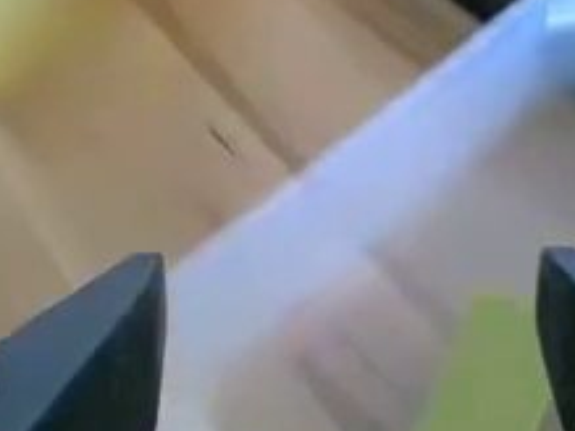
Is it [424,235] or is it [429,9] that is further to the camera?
[429,9]

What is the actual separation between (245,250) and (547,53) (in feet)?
0.409

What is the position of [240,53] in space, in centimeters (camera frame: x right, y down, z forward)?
(-2.0, -6.8, 35.2)

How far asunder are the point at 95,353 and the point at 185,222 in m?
0.246

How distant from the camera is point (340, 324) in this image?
0.967 feet

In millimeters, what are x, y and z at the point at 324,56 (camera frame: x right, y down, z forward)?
(15, -65, 345)

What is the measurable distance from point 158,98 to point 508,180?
0.143m

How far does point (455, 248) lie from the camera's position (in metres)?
0.298

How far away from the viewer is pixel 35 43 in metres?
0.354

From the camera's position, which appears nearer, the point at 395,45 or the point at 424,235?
the point at 424,235

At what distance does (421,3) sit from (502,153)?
0.262ft

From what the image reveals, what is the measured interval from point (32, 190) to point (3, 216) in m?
0.015

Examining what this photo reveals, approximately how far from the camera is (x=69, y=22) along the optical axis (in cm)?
36.0

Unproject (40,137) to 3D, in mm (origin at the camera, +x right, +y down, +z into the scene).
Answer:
(-102, -32, 349)

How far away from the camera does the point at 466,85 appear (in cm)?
26.7

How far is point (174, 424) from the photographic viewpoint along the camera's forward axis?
11.40 inches

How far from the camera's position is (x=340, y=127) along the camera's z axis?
330 millimetres

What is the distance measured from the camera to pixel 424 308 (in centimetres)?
29.1

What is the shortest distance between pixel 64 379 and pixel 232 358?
227 millimetres

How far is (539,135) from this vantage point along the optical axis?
1.016 feet

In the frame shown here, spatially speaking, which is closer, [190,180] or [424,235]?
[424,235]
